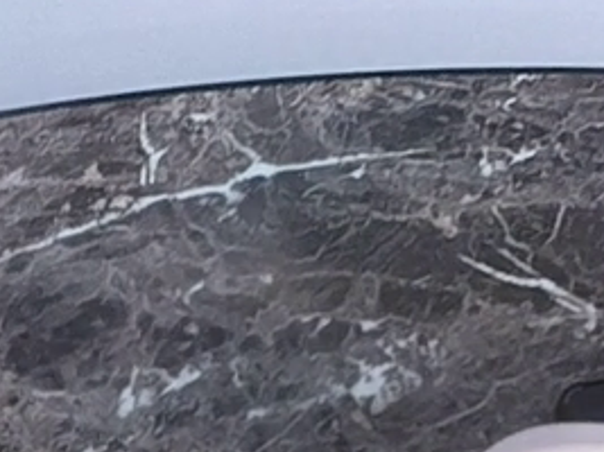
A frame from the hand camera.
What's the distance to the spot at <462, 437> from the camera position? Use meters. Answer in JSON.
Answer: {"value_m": 0.336}
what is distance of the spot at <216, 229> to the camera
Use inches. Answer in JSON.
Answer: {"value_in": 17.0}
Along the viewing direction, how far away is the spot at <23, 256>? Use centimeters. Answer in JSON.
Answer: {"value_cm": 42.5}
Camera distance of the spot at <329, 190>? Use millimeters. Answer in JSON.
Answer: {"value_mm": 450}
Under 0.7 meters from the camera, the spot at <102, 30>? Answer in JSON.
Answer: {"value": true}
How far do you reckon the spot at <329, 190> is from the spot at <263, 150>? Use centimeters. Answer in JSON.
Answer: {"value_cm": 5.4}
